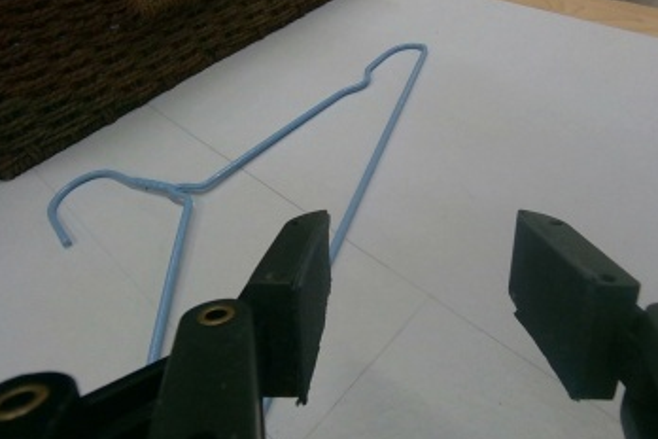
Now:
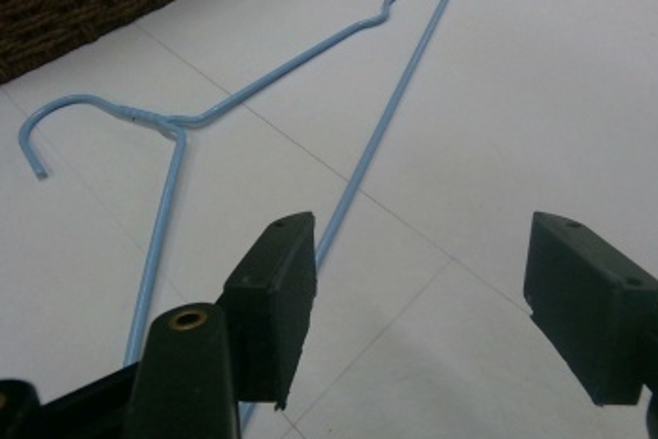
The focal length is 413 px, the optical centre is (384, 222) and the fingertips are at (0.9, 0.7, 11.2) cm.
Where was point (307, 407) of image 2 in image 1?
[302, 438]
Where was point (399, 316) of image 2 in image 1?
[383, 352]
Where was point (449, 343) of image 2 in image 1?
[428, 374]
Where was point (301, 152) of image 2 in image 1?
[294, 208]
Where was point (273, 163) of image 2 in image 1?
[269, 220]
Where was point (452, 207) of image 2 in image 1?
[430, 249]
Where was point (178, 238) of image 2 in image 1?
[185, 292]
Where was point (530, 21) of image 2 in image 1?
[496, 77]
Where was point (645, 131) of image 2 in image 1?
[605, 168]
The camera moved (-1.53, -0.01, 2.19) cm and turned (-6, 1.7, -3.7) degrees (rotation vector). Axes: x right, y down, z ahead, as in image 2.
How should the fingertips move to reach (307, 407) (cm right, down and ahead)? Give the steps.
Same point in image 1: (302, 438)
Lens distortion: small
With the camera's turn undone = (302, 438) rotated by (6, -1.7, 3.7) degrees = (281, 381)
Shift in x = 281 - 307 = -26 px
Pixels from centre = 281 - 384 = -103 px
Depth = (focal length · move right - pixels from centre · move ahead) / shift = (413 · (-1.53) - (-103) · 2.19) / (-26) = (-631.89 - (-225.57)) / (-26) = -406.32 / (-26) = 15.6 cm
Right of the camera = (x - centre x) · depth / focal length = (307 - 384) · 15.6 / 413 = -2.9 cm
Down from the camera = (y - centre y) · depth / focal length = (407 - 222) · 15.6 / 413 = 7.0 cm
From the fingertips = (right, down, depth) - fingertips = (-2.9, 7.0, 15.6) - (0.9, 0.7, 11.2) = (-3.8, 6.3, 4.4) cm
Is that point where the fingertips would close? no
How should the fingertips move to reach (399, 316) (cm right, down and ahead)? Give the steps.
Same point in image 1: (383, 352)
Lens distortion: small
With the camera's turn undone = (383, 352) rotated by (6, -1.7, 3.7) degrees = (364, 305)
Shift in x = 364 - 399 = -35 px
Pixels from centre = 364 - 384 = -20 px
Depth = (focal length · move right - pixels from centre · move ahead) / shift = (413 · (-1.53) - (-20) · 2.19) / (-35) = (-631.89 - (-43.8)) / (-35) = -588.09 / (-35) = 16.8 cm
Right of the camera = (x - centre x) · depth / focal length = (399 - 384) · 16.8 / 413 = 0.6 cm
Down from the camera = (y - centre y) · depth / focal length = (316 - 222) · 16.8 / 413 = 3.8 cm
From the fingertips = (right, down, depth) - fingertips = (0.6, 3.8, 16.8) - (0.9, 0.7, 11.2) = (-0.3, 3.1, 5.6) cm
Is that point where the fingertips would close? no
